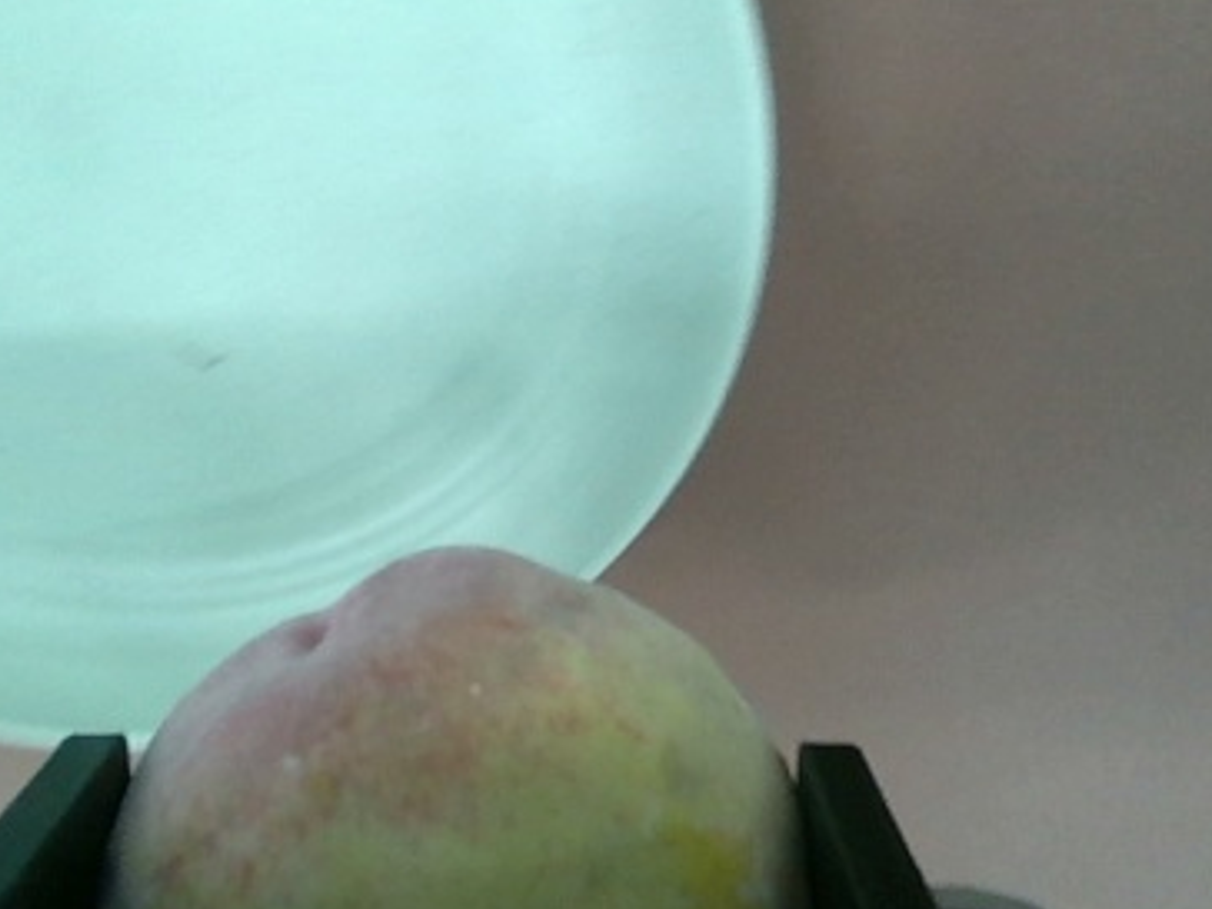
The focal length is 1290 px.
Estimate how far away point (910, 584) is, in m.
0.269
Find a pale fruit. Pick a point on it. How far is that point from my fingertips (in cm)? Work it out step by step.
Where the fingertips would meet: pixel (473, 784), depth ~ 16.4 cm
Pale fruit: pixel (447, 847), depth ~ 12.0 cm
Forward = object depth - fingertip depth = 12.0 - 16.4 = -4.4 cm
Right of the fingertips ~ 0.1 cm
Down from the fingertips ~ -1.0 cm
Distance = sqrt(forward**2 + right**2 + down**2) = sqrt((-4.4)**2 + 0.1**2 + (-1.0)**2) = 4.5 cm
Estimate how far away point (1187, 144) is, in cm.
22.4
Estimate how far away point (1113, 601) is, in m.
0.274
